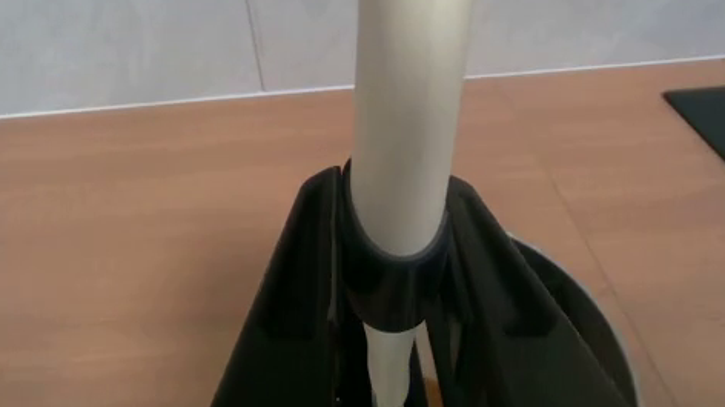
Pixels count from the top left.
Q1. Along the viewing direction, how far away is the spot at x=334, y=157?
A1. About 54.1 cm.

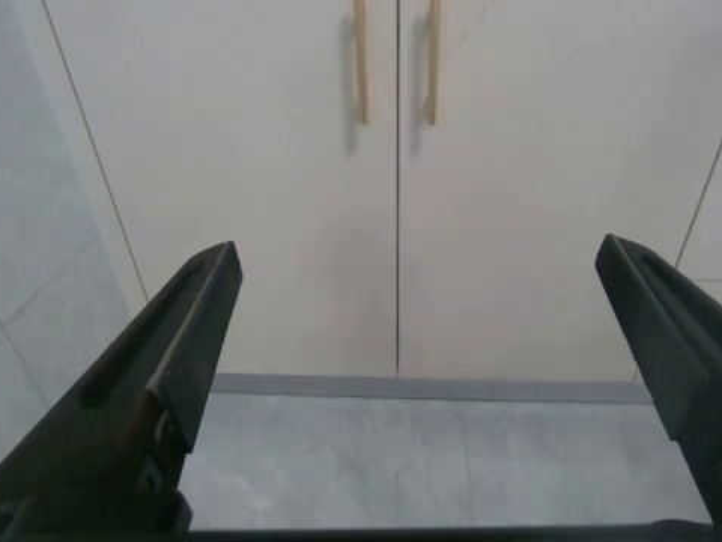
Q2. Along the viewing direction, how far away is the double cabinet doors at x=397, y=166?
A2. About 63.9 cm.

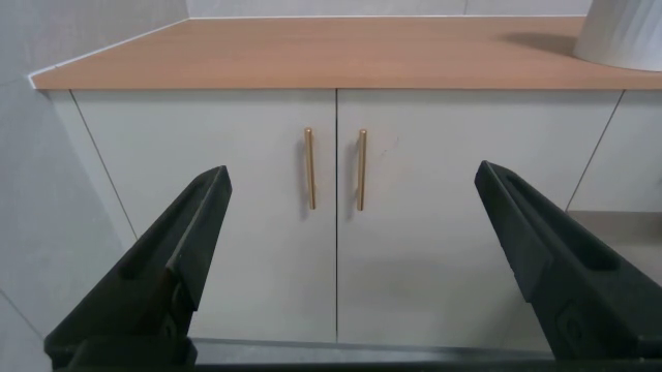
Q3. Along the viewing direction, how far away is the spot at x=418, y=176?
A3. About 55.6 cm.

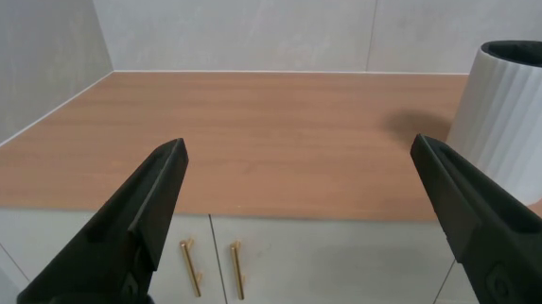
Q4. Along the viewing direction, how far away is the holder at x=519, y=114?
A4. About 36.6 cm.

